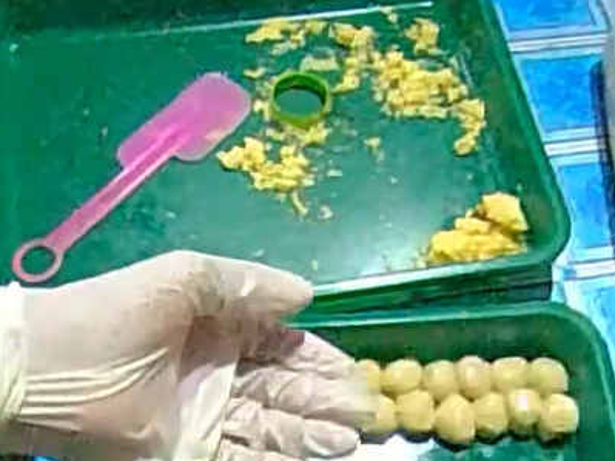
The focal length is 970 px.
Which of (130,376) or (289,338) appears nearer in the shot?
(130,376)

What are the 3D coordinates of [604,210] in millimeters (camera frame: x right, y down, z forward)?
(190, -13, 609)

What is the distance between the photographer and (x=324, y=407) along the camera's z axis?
0.44m

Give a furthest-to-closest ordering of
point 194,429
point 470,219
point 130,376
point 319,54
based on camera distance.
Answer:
1. point 319,54
2. point 470,219
3. point 194,429
4. point 130,376

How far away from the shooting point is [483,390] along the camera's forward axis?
0.55 m

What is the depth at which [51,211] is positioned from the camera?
0.62 metres

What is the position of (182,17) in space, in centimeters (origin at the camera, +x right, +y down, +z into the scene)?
(-8.7, -14.8, 66.9)

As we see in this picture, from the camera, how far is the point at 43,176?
2.090 ft

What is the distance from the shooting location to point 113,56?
667mm

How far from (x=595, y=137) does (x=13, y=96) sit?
395mm

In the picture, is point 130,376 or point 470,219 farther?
point 470,219

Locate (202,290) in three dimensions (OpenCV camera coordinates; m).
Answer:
(-0.044, 0.025, 0.409)

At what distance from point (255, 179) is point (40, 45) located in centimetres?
17.8

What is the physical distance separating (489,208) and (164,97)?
23.2 centimetres

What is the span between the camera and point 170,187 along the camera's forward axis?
0.63 meters

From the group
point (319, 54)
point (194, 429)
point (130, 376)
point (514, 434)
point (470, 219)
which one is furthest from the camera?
point (319, 54)

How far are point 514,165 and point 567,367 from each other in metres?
0.14

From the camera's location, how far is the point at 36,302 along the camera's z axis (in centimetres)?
38.3

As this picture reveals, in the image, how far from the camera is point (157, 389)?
40.4 centimetres

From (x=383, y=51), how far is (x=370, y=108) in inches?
1.81

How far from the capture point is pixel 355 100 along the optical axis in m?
0.66

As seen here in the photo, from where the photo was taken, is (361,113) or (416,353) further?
(361,113)

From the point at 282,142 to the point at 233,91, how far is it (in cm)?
5.7
